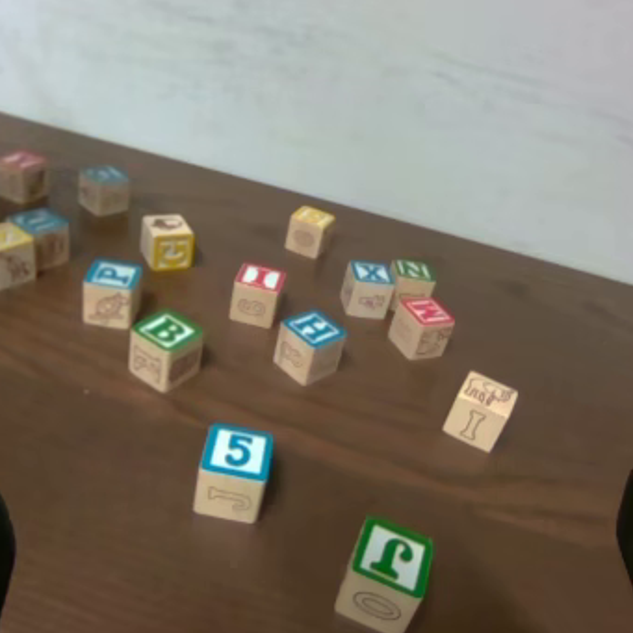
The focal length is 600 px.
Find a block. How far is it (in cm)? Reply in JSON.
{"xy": [383, 589], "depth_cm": 23.6}
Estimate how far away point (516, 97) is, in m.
0.53
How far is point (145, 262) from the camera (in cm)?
44.7
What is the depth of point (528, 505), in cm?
32.1
